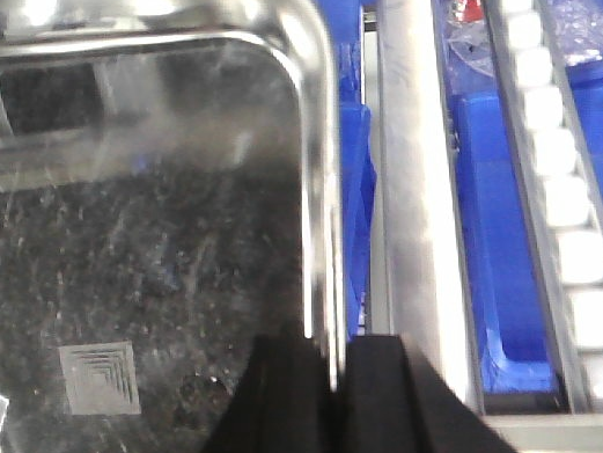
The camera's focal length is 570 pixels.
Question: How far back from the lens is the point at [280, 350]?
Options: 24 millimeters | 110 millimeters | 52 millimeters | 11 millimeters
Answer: 110 millimeters

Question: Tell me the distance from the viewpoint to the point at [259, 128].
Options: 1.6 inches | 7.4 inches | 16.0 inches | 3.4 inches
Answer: 7.4 inches

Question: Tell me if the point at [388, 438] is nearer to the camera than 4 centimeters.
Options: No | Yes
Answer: No

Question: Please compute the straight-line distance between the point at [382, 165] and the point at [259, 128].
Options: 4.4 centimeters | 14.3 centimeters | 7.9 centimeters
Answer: 14.3 centimeters

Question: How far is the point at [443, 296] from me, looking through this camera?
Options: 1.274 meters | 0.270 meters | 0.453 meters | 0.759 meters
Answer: 0.270 meters

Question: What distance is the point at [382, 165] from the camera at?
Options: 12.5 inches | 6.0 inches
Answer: 12.5 inches

